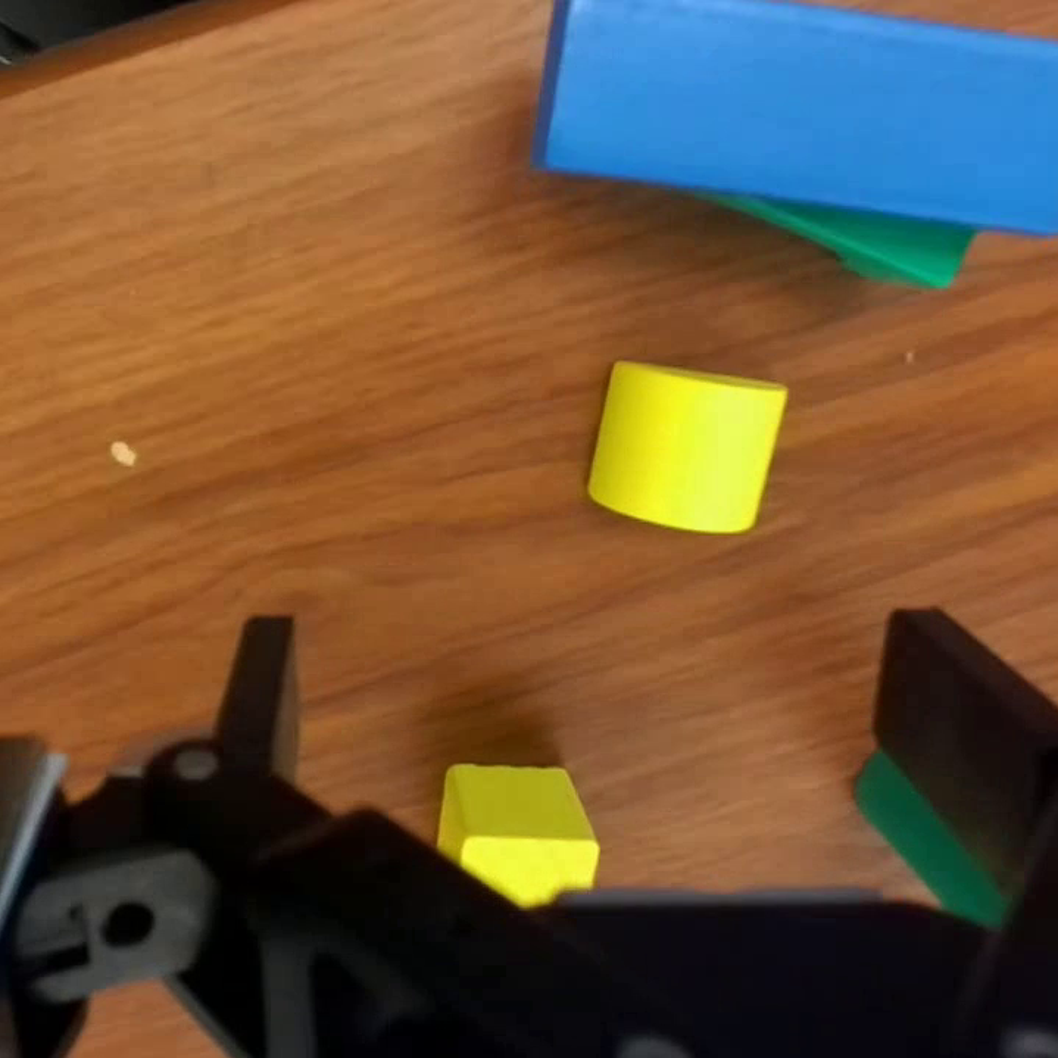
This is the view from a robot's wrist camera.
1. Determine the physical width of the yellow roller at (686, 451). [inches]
I'd put it at 1.4 in.
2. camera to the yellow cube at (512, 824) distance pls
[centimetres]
Roughly 21.7 cm from the viewpoint.
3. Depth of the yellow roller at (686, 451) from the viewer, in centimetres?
Around 20.8 cm.
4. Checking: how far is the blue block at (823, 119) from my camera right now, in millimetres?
It's about 161 mm away.
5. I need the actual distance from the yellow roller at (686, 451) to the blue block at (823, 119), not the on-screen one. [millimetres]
Straight line: 67 mm.
